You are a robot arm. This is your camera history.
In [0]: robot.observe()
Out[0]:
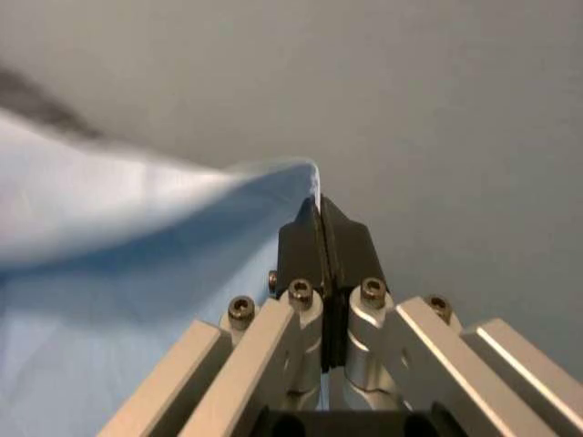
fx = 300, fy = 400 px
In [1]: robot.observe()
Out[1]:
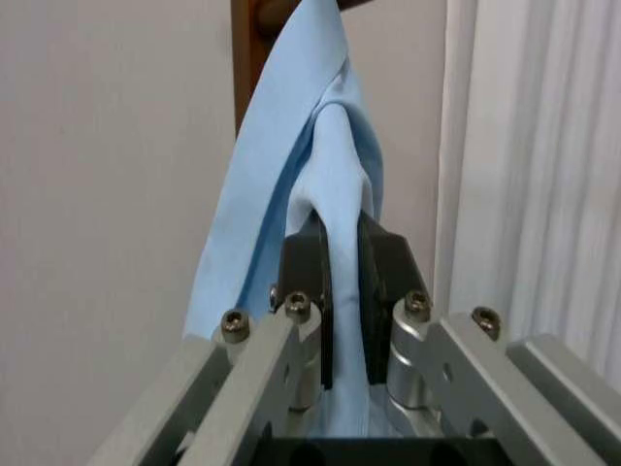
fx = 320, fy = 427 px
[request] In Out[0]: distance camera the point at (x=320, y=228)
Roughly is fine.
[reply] Close to 5 in.
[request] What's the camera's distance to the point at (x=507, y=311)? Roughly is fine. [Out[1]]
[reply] About 20 in.
